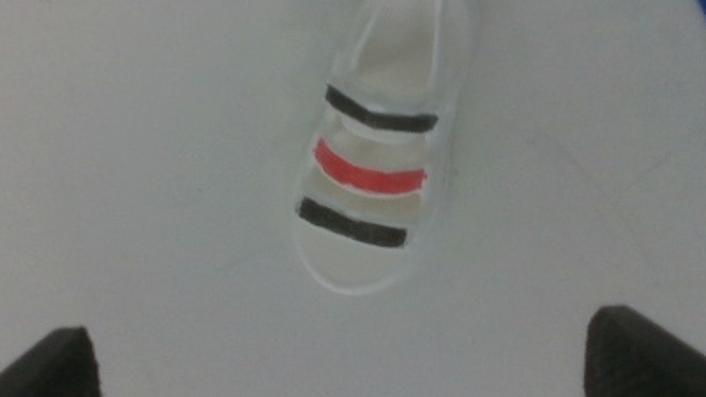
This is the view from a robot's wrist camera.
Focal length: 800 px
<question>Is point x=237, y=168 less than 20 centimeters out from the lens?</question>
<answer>no</answer>
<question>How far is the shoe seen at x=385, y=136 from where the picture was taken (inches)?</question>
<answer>10.3 inches</answer>
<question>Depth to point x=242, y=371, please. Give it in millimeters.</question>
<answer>317 millimeters</answer>
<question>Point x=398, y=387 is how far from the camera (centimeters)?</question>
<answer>30.7 centimeters</answer>
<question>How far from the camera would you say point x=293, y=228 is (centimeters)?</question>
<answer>30.6 centimeters</answer>
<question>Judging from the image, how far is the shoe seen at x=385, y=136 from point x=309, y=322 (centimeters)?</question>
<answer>8.9 centimeters</answer>
